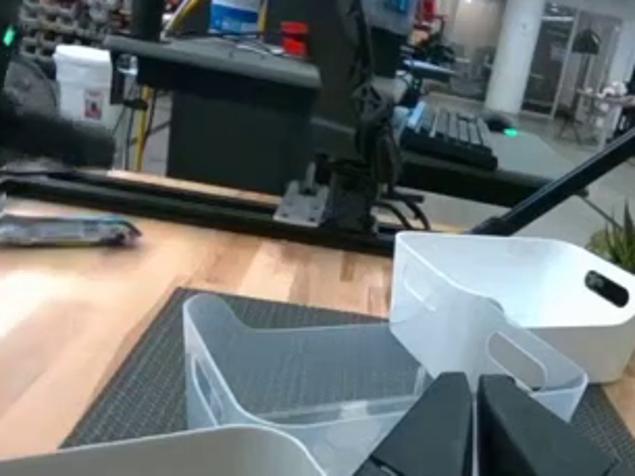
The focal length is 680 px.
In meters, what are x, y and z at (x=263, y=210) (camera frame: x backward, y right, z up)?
(-0.799, -0.059, 0.030)

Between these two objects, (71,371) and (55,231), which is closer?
(71,371)

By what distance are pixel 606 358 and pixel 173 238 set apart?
421mm

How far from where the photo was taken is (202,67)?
0.974 m

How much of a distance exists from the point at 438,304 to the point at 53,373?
25.9 cm

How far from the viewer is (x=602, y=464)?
0.068 metres

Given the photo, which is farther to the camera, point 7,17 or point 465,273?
point 465,273

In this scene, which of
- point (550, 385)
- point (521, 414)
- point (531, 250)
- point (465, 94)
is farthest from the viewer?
point (465, 94)

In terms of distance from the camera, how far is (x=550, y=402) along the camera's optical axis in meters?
0.349

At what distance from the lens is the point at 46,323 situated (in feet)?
1.707

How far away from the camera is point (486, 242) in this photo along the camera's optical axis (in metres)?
0.586

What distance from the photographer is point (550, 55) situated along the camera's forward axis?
3.911 metres

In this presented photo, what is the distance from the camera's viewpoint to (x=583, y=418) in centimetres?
46.4

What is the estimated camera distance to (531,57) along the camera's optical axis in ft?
12.943

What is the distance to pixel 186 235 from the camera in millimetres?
698

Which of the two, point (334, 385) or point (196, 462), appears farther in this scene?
point (334, 385)

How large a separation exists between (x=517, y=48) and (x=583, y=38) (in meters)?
0.388

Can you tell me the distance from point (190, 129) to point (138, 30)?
0.649 feet

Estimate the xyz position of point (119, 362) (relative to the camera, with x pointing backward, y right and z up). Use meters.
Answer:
(-0.483, -0.134, -0.087)

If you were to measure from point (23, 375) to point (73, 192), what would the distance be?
353 millimetres

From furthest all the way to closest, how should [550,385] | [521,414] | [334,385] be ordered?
[334,385], [550,385], [521,414]

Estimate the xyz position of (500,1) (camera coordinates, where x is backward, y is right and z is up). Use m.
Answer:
(-3.954, 1.086, 1.397)

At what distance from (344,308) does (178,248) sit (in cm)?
17.7
